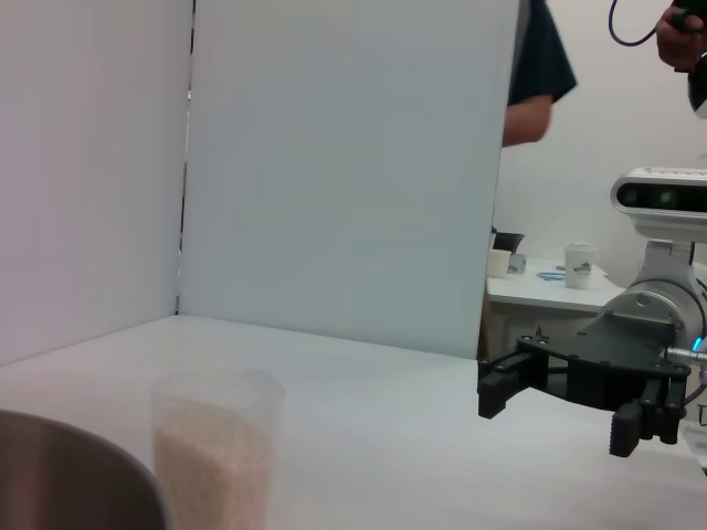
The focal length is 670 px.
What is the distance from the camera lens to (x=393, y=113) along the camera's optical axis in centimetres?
79.1

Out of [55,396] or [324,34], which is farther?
[324,34]

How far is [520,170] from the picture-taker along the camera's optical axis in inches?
85.46

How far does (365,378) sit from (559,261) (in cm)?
163.7

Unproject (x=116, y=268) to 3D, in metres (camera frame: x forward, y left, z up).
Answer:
(0.762, 0.259, -0.001)

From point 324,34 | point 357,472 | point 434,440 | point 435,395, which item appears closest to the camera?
point 357,472

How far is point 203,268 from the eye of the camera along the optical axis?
2.900 ft

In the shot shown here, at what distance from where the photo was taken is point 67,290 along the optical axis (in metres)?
0.691

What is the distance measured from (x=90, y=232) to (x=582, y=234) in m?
1.763

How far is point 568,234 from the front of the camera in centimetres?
215.9

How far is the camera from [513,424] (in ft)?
1.905

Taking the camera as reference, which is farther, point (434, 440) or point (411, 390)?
point (411, 390)

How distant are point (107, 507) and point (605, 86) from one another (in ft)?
6.818

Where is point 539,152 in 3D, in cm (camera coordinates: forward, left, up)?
(214.9, -61.4, 36.6)

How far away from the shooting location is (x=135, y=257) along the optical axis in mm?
795

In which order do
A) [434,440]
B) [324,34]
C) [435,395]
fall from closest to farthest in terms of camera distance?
[434,440] < [435,395] < [324,34]

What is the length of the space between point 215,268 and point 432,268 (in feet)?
0.932

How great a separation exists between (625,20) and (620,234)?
2.120 feet

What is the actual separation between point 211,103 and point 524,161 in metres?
1.508

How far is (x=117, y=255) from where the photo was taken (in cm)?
76.1

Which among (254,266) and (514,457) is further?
(254,266)

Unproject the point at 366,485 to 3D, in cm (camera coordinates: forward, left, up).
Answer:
(43.9, -1.3, -14.1)

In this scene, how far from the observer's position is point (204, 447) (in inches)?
13.23
